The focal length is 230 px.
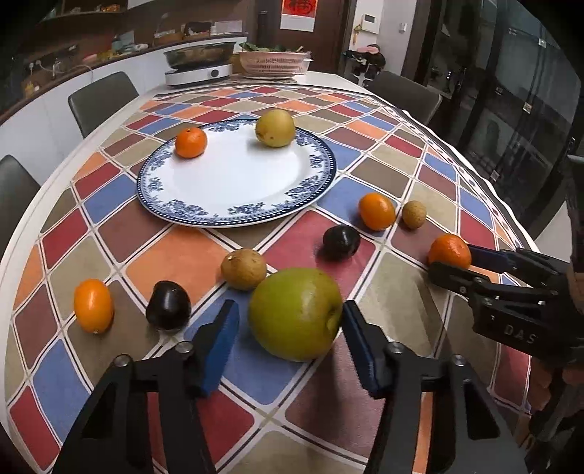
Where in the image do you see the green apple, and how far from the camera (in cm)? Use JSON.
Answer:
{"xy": [295, 314], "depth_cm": 9.2}

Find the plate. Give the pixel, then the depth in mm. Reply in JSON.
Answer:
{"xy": [219, 213], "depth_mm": 166}

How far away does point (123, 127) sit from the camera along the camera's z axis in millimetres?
321

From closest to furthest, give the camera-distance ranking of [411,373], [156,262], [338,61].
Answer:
[411,373] < [156,262] < [338,61]

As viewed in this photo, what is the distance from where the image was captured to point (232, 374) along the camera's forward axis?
0.353 feet

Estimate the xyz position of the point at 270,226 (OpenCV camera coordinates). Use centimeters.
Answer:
(-1.5, -1.7, 17.7)

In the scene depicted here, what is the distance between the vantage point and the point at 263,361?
0.114 m

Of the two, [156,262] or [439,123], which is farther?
[439,123]

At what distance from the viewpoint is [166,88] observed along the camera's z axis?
1.782ft

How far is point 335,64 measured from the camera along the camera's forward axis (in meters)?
1.685

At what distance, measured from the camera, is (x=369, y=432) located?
3.50 inches

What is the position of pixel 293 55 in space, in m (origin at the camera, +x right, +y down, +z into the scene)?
(0.013, -0.593, 0.502)

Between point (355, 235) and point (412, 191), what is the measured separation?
0.145 meters

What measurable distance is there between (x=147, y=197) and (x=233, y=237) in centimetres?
9.5

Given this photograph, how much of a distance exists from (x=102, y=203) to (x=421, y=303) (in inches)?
12.70

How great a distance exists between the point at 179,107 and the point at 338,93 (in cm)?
43.8

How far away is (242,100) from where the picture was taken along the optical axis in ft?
1.304

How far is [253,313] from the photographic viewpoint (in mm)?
100

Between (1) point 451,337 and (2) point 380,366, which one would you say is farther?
(1) point 451,337
